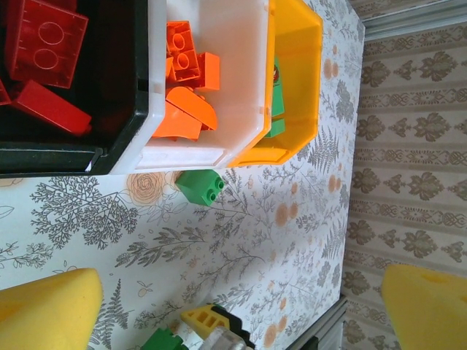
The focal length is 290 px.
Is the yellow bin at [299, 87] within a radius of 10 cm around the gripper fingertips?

no

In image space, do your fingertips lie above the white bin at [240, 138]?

No.

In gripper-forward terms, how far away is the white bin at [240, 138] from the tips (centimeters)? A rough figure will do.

18 cm from the fingertips.

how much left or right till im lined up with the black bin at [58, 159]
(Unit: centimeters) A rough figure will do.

11 cm left, more or less.

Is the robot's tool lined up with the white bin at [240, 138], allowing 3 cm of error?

yes

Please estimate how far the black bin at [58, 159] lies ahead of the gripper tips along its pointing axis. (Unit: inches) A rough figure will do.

It's 3 in.

